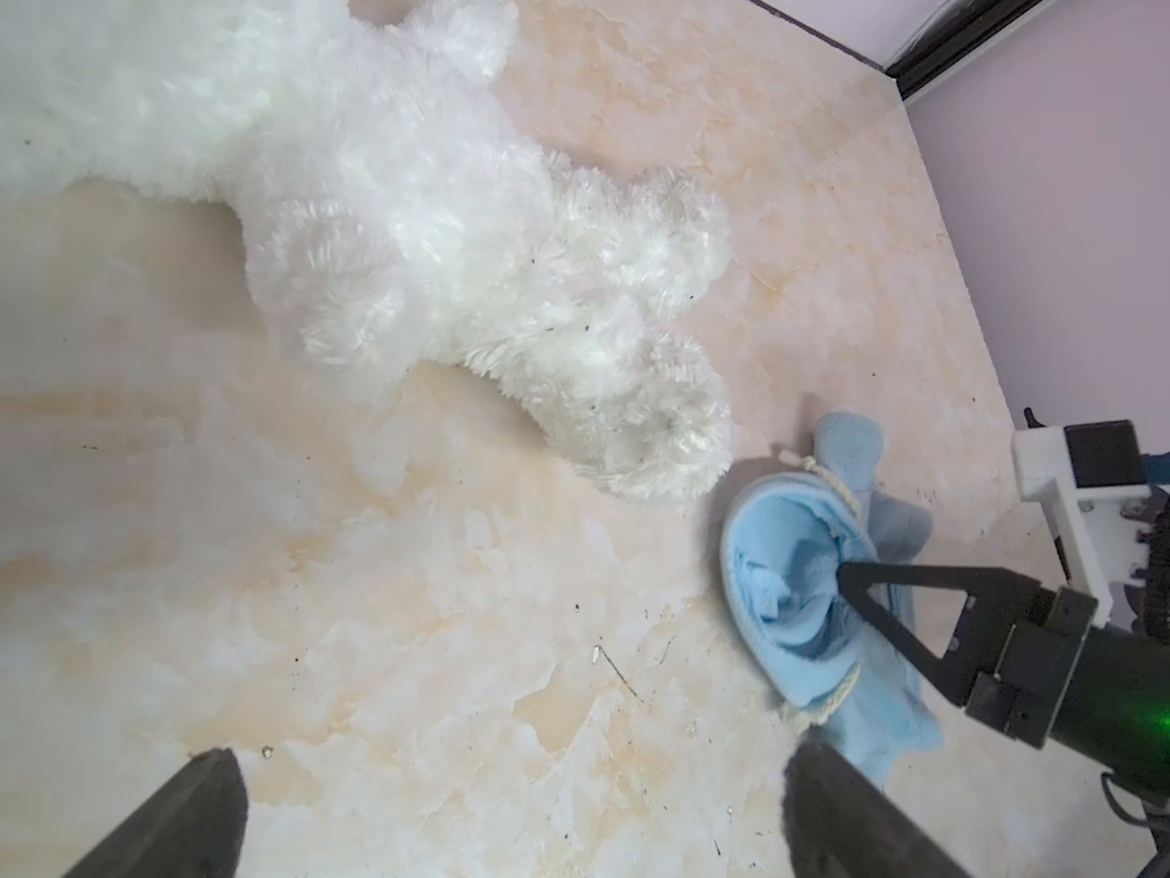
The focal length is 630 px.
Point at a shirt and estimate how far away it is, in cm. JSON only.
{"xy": [784, 556], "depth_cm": 35.6}
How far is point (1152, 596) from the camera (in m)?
0.282
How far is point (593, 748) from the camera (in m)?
0.273
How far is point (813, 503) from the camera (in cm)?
35.8
